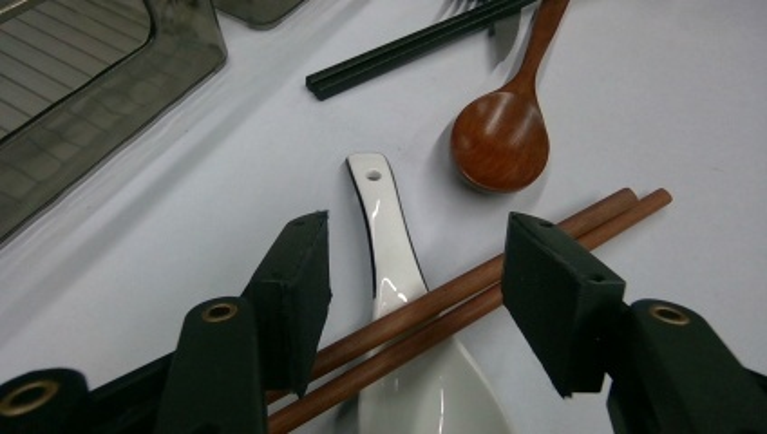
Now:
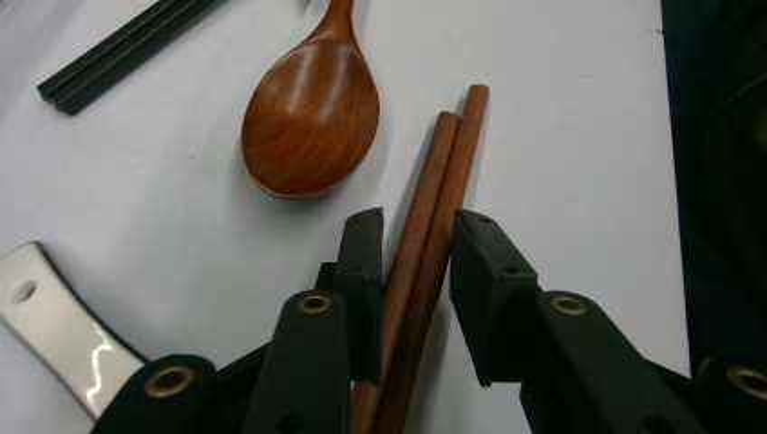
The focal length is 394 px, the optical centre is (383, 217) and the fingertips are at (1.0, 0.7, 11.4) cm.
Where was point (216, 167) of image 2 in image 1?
[415, 159]
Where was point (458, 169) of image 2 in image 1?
[611, 228]
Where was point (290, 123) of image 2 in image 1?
[482, 141]
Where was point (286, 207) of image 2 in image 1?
[463, 199]
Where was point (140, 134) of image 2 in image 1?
[364, 124]
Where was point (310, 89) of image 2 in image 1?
[502, 121]
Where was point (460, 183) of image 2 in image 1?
[606, 236]
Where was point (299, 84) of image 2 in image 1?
[497, 114]
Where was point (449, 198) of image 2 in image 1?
[589, 240]
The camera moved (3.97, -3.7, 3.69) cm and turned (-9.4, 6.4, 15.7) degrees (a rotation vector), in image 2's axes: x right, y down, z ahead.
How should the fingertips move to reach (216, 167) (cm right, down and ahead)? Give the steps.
Same point in image 1: (415, 159)
Lens distortion: small
With the camera's turn undone = (415, 159) rotated by (9.4, -6.4, -15.7) degrees = (345, 91)
Disparity in x = 345 − 216 = 129 px
Pixels from centre = 345 − 383 = -38 px
Depth = (focal length × move right − pixels from centre × move ahead) ÷ disparity = (394 × 3.97 − (-38) × 3.69) ÷ 129 = (1564.18 − (-140.22)) ÷ 129 = 1704.4 ÷ 129 = 13.2 cm
Right of the camera = (x − centre x) × depth ÷ focal length = (216 − 383) × 13.2 ÷ 394 = -5.6 cm
Down from the camera = (y − centre y) × depth ÷ focal length = (167 − 217) × 13.2 ÷ 394 = -1.7 cm
Offset = (right, down, depth) − fingertips = (-5.6, -1.7, 13.2) − (1.0, 0.7, 11.4) = (-6.6, -2.4, 1.8) cm
Between the fingers? no
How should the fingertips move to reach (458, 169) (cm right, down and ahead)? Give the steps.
Same point in image 1: (611, 228)
Lens distortion: small
With the camera's turn undone = (611, 228) rotated by (9.4, -6.4, -15.7) degrees = (546, 110)
Disparity in x = 546 − 458 = 88 px
Pixels from centre = 546 − 383 = 163 px
Depth = (focal length × move right − pixels from centre × move ahead) ÷ disparity = (394 × 3.97 − 163 × 3.69) ÷ 88 = (1564.18 − 601.47) ÷ 88 = 962.71 ÷ 88 = 10.9 cm
Right of the camera = (x − centre x) × depth ÷ focal length = (458 − 383) × 10.9 ÷ 394 = 2.1 cm
Down from the camera = (y − centre y) × depth ÷ focal length = (169 − 217) × 10.9 ÷ 394 = -1.3 cm
Offset = (right, down, depth) − fingertips = (2.1, -1.3, 10.9) − (1.0, 0.7, 11.4) = (1.1, -2.0, -0.5) cm
Between the fingers? no
